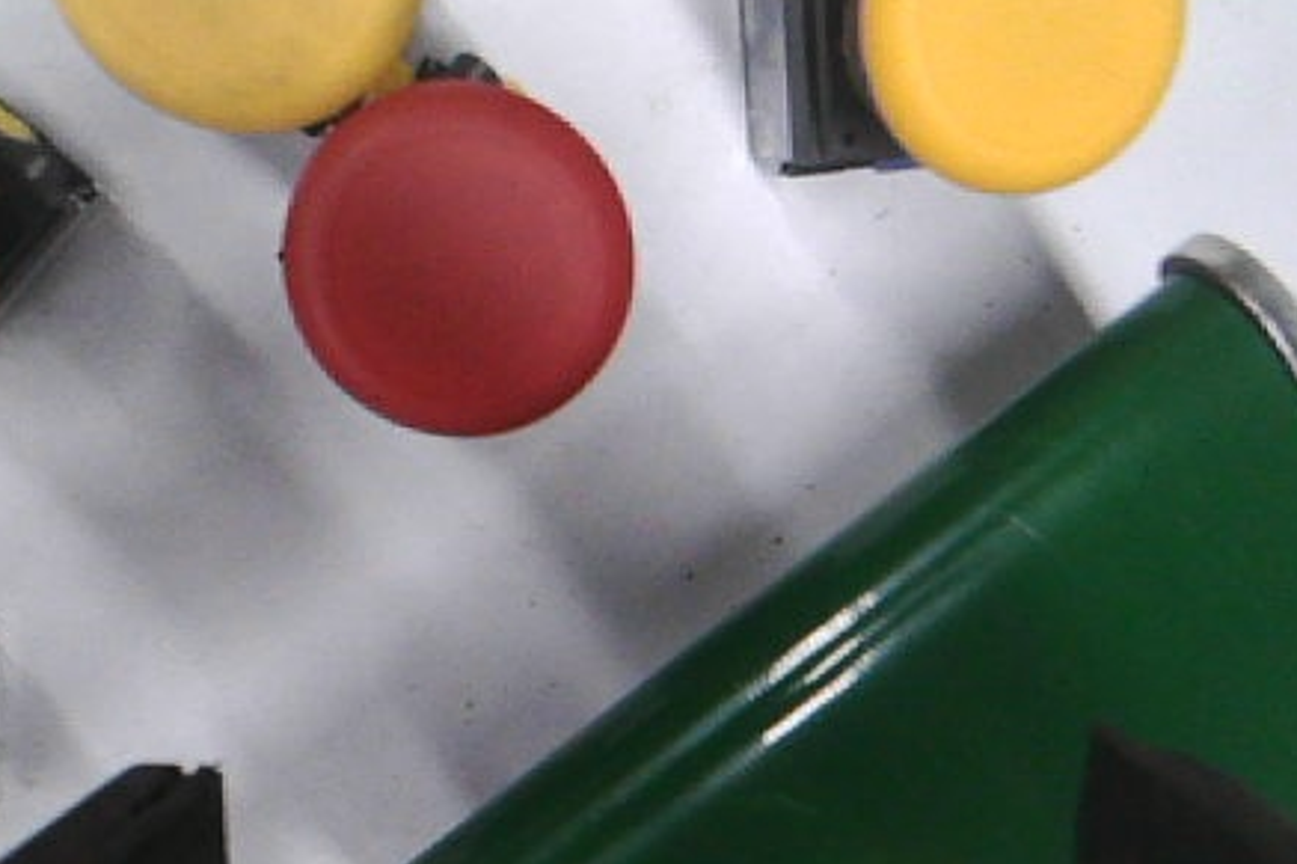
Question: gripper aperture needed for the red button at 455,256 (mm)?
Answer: 37 mm or so.

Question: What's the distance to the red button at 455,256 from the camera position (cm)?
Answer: Close to 15.8 cm.

